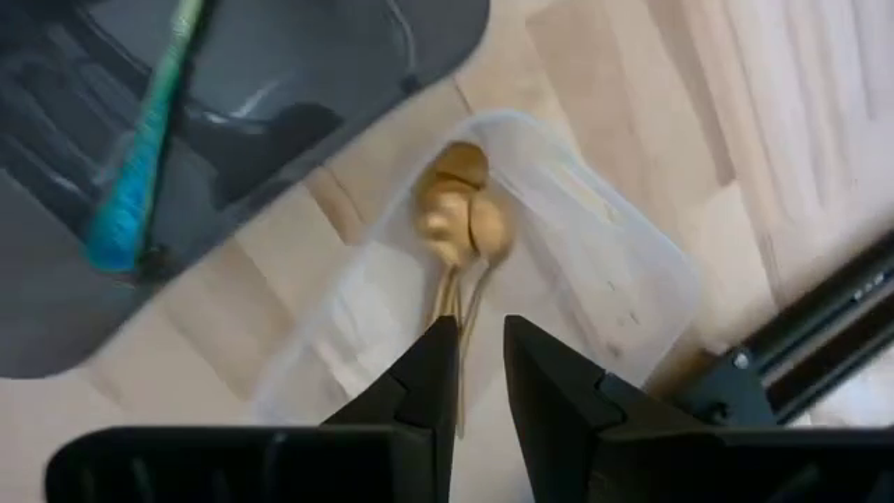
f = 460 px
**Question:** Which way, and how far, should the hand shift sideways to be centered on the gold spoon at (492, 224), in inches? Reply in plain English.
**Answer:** The lateral offset of the gold spoon at (492, 224) from the gripper fingertips is 0.6 inches to the right.

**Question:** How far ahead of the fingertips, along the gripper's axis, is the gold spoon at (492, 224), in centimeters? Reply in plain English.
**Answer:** The axial distance from the jaws to the gold spoon at (492, 224) is 12.7 centimeters.

